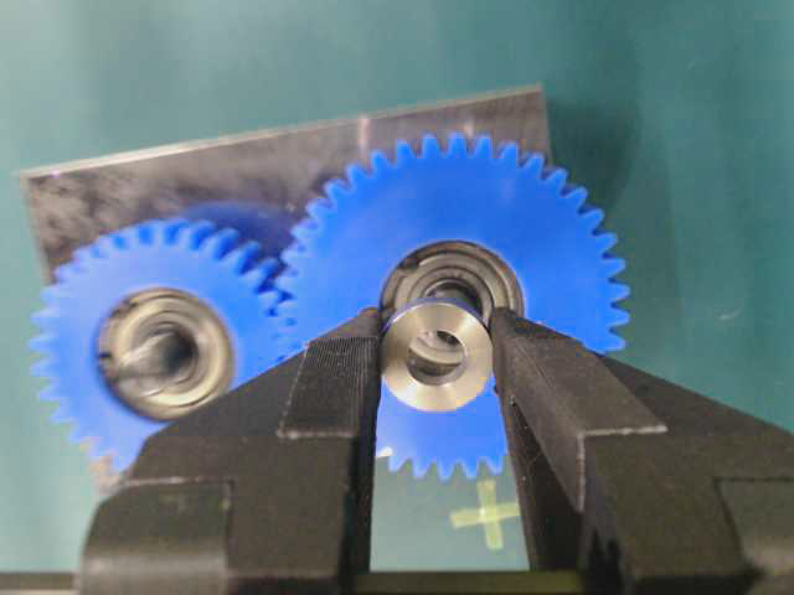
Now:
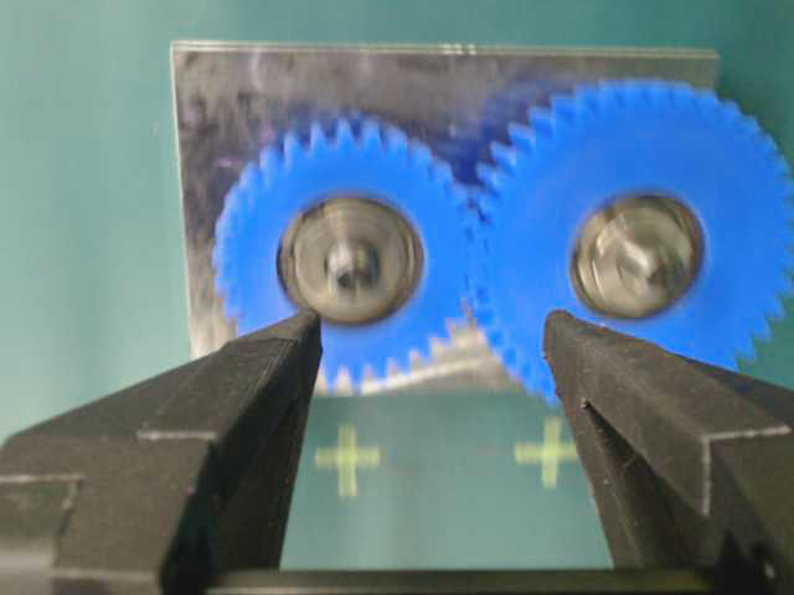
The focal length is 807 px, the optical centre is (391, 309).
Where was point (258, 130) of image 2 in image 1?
hidden
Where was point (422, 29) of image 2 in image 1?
[269, 114]
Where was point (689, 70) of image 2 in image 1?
[516, 109]
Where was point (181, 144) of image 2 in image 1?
[41, 262]
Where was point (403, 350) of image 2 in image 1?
hidden
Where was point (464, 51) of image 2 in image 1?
[285, 132]
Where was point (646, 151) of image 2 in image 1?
[429, 206]
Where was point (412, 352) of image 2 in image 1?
hidden
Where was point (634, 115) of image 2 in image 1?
[406, 174]
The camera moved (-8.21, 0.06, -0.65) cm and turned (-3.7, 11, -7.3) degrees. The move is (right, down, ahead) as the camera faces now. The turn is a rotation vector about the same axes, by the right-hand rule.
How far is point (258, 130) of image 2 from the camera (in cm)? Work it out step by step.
In image 1: hidden, so can't triangulate
Depth by eye ≈ 21.3 cm
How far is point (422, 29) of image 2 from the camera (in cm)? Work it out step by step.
In image 1: (269, 114)
Lens distortion: small
Without the rotation = (269, 114) rotated by (3.7, -11, 7.3) degrees = (132, 22)
Parallax in x = 132 − 422 = -290 px
Pixels from centre = 132 − 391 = -259 px
Depth = (focal length × move right − pixels from centre × move ahead) / parallax = (807 × (-8.21) − (-259) × (-0.65)) / (-290) = (-6625.47 − 168.35) / (-290) = -6793.82 / (-290) = 23.4 cm
